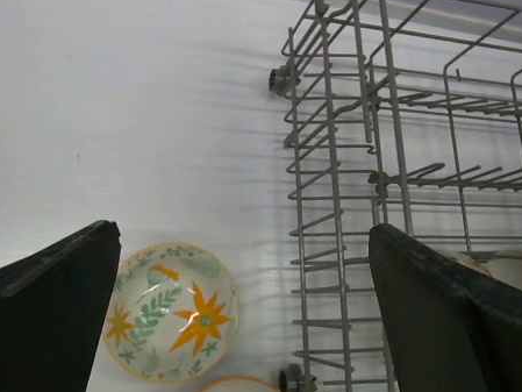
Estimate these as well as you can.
Identify whether the bowl at pixel (171, 320) is left or right of the gripper in the image.
(a) left
(b) right
a
How far forward until the jaws are level with the bowl at pixel (171, 320)?
(a) 0.09 meters
(b) 0.06 meters
a
